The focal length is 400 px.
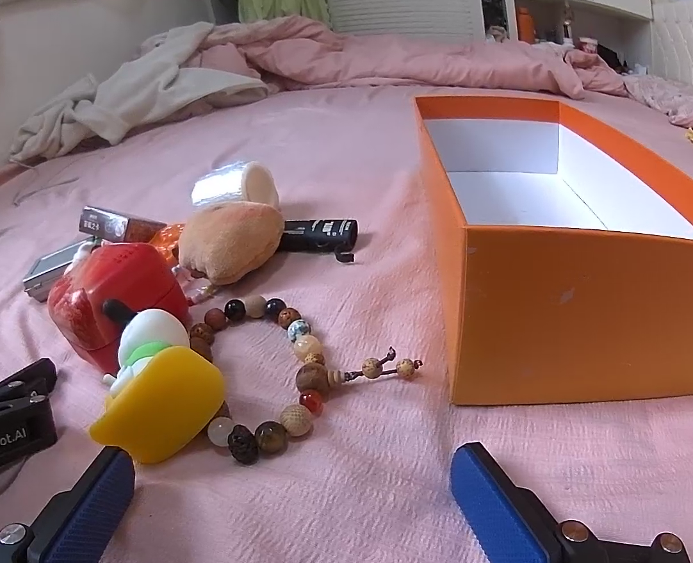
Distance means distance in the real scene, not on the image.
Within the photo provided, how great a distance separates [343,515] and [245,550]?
2.9cm

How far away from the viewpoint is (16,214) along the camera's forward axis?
0.458m

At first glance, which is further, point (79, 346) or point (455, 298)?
point (79, 346)

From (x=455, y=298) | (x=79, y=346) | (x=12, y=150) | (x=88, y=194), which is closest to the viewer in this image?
(x=455, y=298)

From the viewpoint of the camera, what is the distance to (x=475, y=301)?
0.104 m

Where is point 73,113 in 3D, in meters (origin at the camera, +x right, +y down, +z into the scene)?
(-0.681, -0.476, 0.783)

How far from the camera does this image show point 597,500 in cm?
8.6

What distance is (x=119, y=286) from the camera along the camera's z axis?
0.140 m

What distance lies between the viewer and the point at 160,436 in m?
0.104

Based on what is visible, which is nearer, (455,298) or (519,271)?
(519,271)

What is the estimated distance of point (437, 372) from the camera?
13.8 cm

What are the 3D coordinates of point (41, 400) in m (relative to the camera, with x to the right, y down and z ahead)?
(-0.114, 0.042, 0.111)

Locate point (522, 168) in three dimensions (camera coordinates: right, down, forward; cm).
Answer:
(15.2, -10.0, 30.6)

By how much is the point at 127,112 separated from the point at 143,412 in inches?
38.69

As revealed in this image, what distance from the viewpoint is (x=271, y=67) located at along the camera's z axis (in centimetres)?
109.4

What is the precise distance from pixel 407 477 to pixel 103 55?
1465mm

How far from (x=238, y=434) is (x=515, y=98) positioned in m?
0.310

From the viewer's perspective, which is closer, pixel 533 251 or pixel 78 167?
pixel 533 251

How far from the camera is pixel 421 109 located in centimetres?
29.1

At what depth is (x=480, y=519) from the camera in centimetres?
8.1

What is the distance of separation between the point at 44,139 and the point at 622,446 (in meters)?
1.180

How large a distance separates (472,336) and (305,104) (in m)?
0.757

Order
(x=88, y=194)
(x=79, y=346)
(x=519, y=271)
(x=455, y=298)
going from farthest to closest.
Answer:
1. (x=88, y=194)
2. (x=79, y=346)
3. (x=455, y=298)
4. (x=519, y=271)
